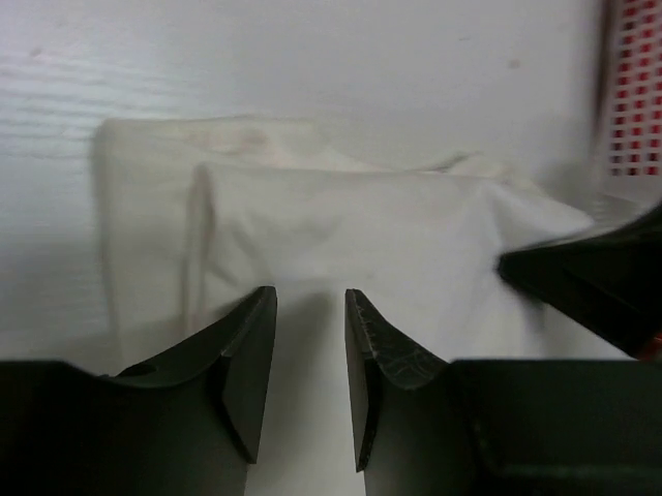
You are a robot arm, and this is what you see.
Input: Guess how far the spot at pixel (230, 436) is from the lens.
(a) 117 millimetres
(b) 66 millimetres
(c) 37 millimetres
(d) 208 millimetres
Output: (b)
Input: Is the camera closer to the spot at pixel (312, 210) than to the spot at pixel (96, 136)?
(a) Yes
(b) No
Output: (b)
Input: Which is farther out, the spot at pixel (286, 142) or the spot at pixel (476, 279)?
(a) the spot at pixel (476, 279)
(b) the spot at pixel (286, 142)
Output: (a)
Input: please estimate depth for the spot at pixel (565, 282)
(a) 223 millimetres
(b) 1264 millimetres
(c) 709 millimetres
(d) 398 millimetres
Output: (a)
